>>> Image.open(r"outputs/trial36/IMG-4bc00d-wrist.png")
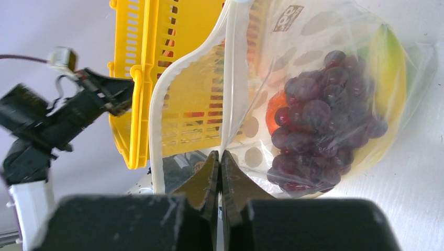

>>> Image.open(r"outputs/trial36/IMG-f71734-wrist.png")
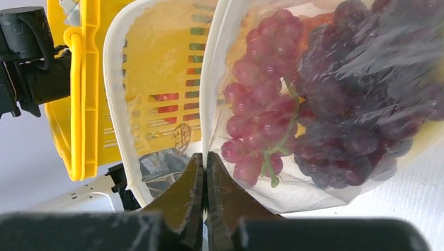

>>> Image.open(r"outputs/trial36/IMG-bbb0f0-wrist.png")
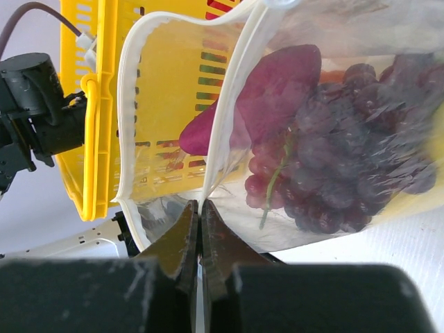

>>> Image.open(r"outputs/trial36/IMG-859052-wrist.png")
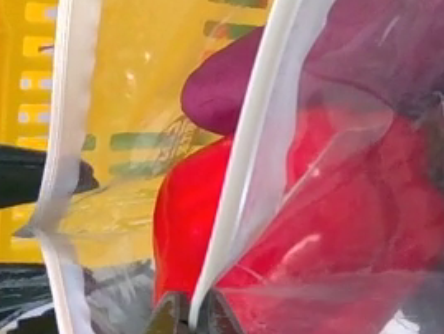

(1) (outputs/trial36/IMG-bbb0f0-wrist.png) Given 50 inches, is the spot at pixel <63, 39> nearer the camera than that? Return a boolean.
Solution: true
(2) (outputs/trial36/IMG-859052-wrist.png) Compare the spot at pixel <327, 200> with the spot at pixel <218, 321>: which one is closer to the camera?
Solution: That's the spot at pixel <218, 321>.
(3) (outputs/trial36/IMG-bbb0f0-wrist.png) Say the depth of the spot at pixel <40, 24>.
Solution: Approximately 25.0 inches.
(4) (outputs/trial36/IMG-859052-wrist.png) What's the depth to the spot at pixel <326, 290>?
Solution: It's roughly 6.7 inches from the lens.
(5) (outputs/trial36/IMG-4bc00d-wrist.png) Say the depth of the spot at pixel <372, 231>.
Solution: About 1.2 inches from the camera.
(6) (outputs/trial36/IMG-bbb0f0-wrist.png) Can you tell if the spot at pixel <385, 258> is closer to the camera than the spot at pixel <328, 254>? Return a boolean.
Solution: true
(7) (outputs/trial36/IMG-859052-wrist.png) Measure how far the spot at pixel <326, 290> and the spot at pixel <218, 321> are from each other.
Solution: 2.3 inches
